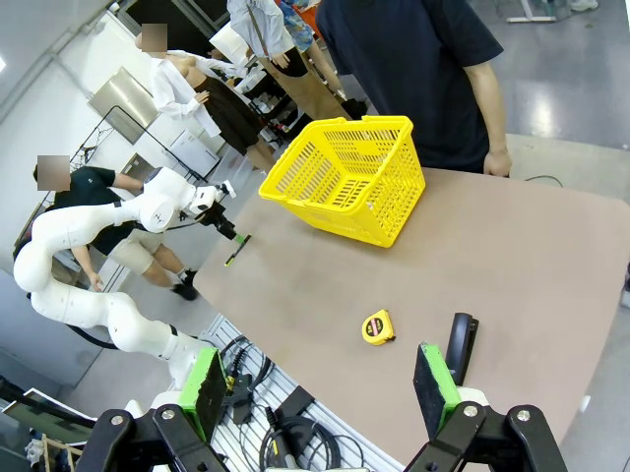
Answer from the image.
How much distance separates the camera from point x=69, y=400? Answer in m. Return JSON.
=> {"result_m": 3.517}
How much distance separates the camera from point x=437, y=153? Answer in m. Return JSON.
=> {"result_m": 0.944}
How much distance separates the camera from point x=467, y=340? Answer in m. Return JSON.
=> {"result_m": 0.523}
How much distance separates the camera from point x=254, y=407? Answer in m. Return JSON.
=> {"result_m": 0.937}
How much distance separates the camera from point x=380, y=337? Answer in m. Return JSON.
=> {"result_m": 0.647}
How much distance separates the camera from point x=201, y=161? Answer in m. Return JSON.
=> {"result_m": 4.388}
